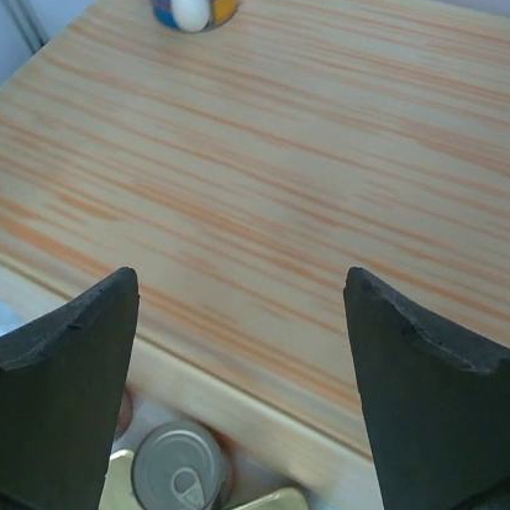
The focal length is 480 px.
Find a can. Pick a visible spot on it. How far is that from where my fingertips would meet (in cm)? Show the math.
Where the fingertips would meet: at (239, 277), depth ≈ 14.9 cm
Can: at (180, 464), depth ≈ 38.6 cm
Ahead = object depth - fingertip depth = 38.6 - 14.9 = 23.7 cm
Right of the fingertips ≈ -5.0 cm
Down from the fingertips ≈ 17.8 cm
Straight-line distance = sqrt(ahead^2 + right^2 + down^2) = sqrt(23.7^2 + (-5.0)^2 + 17.8^2) = 30.1 cm
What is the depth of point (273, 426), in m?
0.23
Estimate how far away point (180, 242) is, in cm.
24.7
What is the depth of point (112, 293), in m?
0.12
